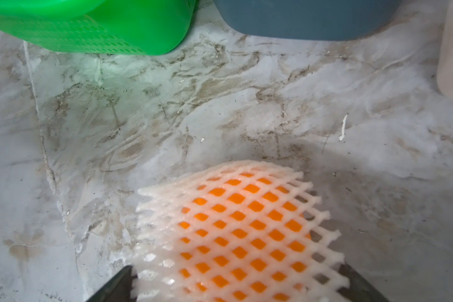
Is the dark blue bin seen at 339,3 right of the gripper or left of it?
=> Right
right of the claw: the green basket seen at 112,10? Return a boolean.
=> False
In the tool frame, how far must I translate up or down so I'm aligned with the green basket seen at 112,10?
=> 10.5 cm up
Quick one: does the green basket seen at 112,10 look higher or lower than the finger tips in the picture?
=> Higher
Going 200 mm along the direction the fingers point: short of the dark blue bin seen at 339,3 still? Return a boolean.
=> False
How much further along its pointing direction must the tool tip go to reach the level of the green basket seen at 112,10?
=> Around 10.1 cm
